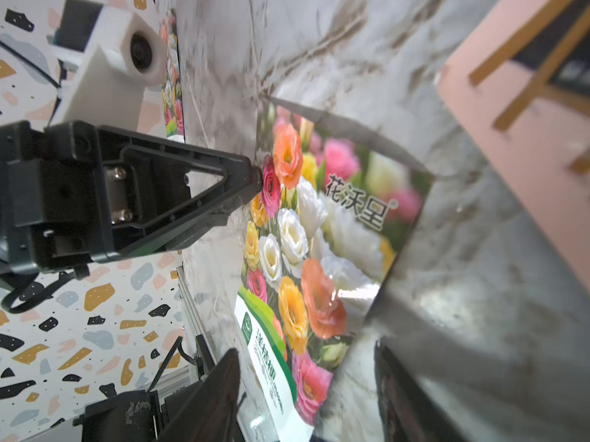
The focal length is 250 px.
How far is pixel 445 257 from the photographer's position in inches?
2.69

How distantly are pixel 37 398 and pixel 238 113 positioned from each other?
72.0 cm

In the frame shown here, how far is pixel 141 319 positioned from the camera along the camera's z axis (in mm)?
597

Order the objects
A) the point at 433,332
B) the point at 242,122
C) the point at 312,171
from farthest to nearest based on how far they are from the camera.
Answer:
the point at 242,122, the point at 312,171, the point at 433,332

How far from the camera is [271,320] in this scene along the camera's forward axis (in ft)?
0.530

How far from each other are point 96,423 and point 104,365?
1.217 ft

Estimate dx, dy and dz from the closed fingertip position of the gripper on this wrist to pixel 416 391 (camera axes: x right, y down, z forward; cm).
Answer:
(2.9, -0.4, -2.6)

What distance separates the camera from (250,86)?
15.6 centimetres

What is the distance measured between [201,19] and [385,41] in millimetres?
207

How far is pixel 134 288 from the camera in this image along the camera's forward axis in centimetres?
57.0

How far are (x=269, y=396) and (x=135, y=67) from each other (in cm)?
21.6

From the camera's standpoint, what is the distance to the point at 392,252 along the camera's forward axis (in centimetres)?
8.2

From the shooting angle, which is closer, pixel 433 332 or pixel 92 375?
pixel 433 332

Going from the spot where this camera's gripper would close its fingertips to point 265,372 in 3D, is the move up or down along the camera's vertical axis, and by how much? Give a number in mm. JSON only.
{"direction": "down", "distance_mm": 48}

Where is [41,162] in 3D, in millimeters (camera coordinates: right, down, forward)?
(-113, -24, 117)

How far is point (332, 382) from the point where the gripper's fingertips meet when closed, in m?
0.043

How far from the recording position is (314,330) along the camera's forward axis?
0.394ft

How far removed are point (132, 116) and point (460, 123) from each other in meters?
0.194

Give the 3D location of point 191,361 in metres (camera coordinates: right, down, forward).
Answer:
(-0.168, 0.217, 0.420)

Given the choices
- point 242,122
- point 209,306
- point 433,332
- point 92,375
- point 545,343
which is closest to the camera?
point 545,343

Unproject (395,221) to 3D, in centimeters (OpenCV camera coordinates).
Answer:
(3.3, 0.0, 8.0)

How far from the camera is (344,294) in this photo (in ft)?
0.333

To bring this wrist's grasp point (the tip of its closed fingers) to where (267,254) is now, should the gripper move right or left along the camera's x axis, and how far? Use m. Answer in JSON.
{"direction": "left", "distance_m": 0.023}

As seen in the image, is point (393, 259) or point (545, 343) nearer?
point (545, 343)

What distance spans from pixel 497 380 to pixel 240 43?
7.70 inches

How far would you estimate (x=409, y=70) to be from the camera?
70 millimetres

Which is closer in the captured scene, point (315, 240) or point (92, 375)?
point (315, 240)
